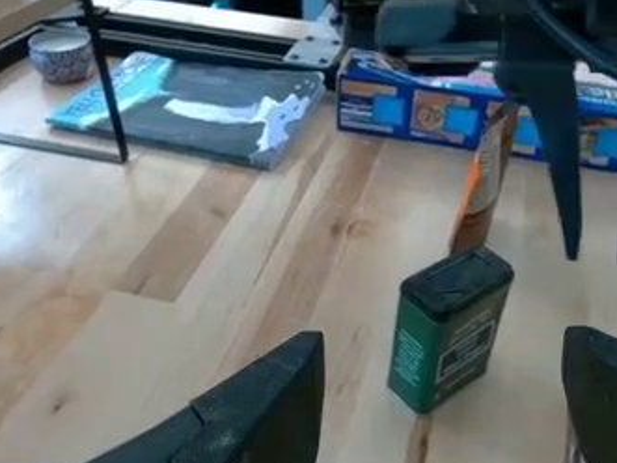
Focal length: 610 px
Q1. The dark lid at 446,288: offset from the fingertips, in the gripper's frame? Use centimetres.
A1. right: 2.1, then down: 6.4, then forward: 17.8

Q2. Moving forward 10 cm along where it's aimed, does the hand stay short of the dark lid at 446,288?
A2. yes

